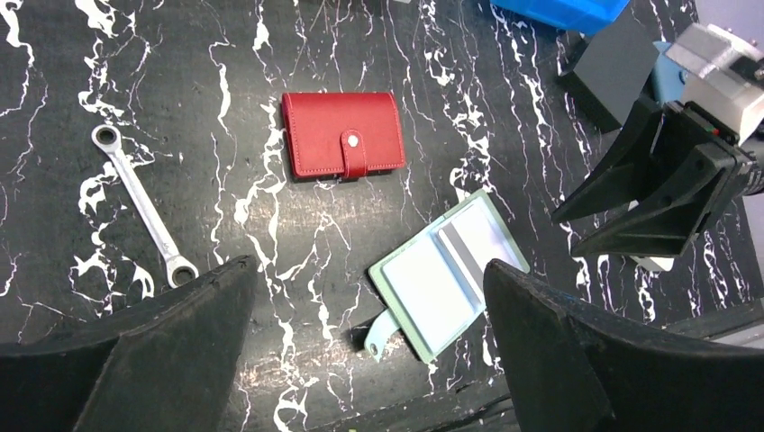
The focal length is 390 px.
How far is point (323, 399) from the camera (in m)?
0.324
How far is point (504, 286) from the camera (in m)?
0.127
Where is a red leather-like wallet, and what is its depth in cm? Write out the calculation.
Position in the image: (343, 125)
Edges: (288, 135), (401, 135)
Span in the image = 401 - 288 = 113 px
Actual span ≈ 10.5 cm
Distance = focal length * actual span / span in the image = 390 * 10.5 / 113 = 36.2 cm
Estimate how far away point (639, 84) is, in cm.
50.8
